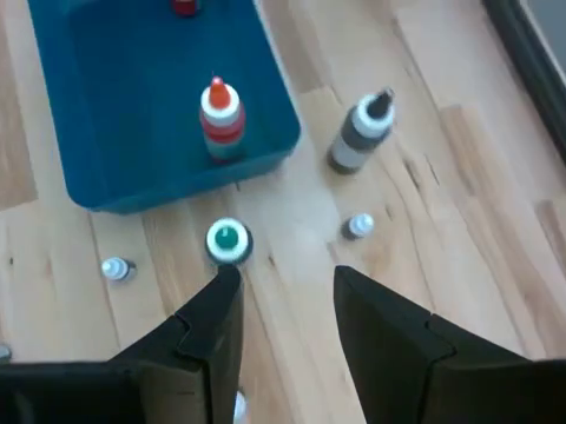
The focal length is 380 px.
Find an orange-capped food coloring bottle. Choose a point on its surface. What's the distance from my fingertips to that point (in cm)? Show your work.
Where the fingertips would meet: at (289, 279), depth ≈ 10.9 cm
Orange-capped food coloring bottle: at (223, 113), depth ≈ 26.5 cm
Ahead = object depth − fingertip depth = 26.5 − 10.9 = 15.6 cm
Right of the fingertips ≈ -3.1 cm
Down from the fingertips ≈ -8.9 cm
Straight-line distance = √(ahead² + right² + down²) = √(15.6² + (-3.1)² + (-8.9)²) = 18.2 cm
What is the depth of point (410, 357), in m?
0.064
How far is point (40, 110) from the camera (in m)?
0.372
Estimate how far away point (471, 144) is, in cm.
36.9
